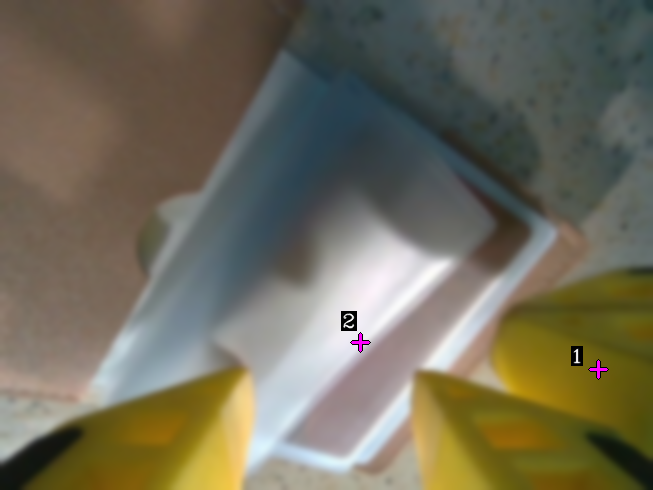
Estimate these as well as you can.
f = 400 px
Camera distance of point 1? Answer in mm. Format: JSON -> {"estimate_mm": 69}
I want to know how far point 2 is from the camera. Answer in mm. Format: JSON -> {"estimate_mm": 98}
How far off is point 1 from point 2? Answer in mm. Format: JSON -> {"estimate_mm": 49}
